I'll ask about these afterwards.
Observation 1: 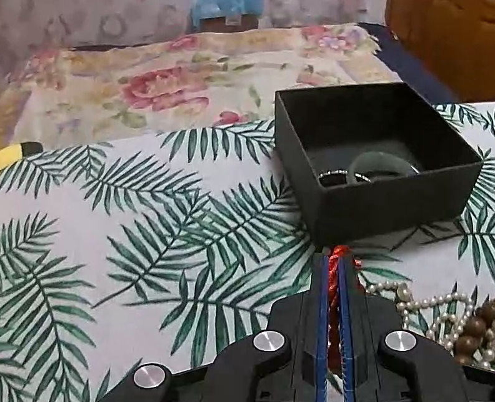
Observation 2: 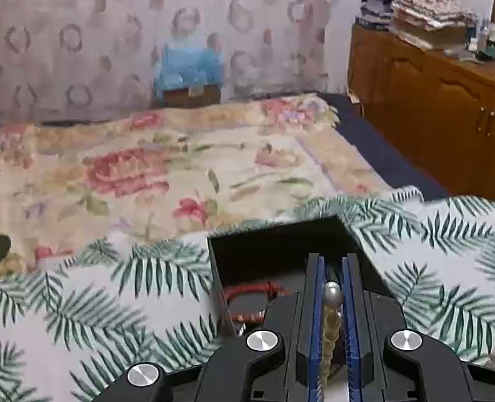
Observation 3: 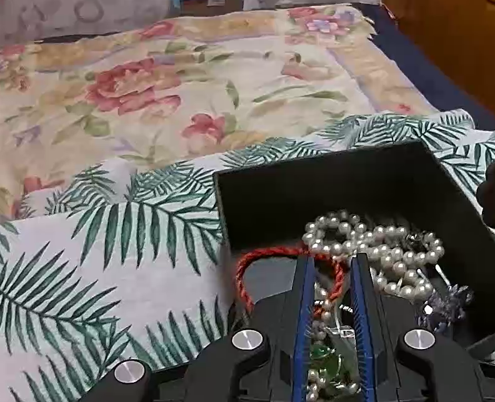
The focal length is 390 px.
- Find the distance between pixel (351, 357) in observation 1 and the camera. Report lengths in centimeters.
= 8
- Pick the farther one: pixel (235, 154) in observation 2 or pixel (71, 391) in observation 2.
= pixel (235, 154) in observation 2
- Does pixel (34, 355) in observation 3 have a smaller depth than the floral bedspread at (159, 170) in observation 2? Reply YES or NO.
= YES
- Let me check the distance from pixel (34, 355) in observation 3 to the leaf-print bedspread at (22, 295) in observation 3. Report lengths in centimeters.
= 4
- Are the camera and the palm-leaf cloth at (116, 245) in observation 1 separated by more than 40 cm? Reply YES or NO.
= NO
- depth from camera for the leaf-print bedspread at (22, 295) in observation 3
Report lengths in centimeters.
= 22
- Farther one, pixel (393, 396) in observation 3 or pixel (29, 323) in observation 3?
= pixel (29, 323) in observation 3
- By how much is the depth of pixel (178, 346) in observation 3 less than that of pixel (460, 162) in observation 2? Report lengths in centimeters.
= 128
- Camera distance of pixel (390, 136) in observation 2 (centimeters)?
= 197
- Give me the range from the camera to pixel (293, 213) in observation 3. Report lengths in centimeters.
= 23
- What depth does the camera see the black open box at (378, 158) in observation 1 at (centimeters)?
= 30
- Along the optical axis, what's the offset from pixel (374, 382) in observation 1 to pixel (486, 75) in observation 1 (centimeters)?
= 130
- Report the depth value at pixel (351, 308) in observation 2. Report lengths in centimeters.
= 9
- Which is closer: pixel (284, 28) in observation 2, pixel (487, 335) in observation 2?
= pixel (487, 335) in observation 2
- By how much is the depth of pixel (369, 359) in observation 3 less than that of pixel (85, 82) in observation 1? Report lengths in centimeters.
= 106
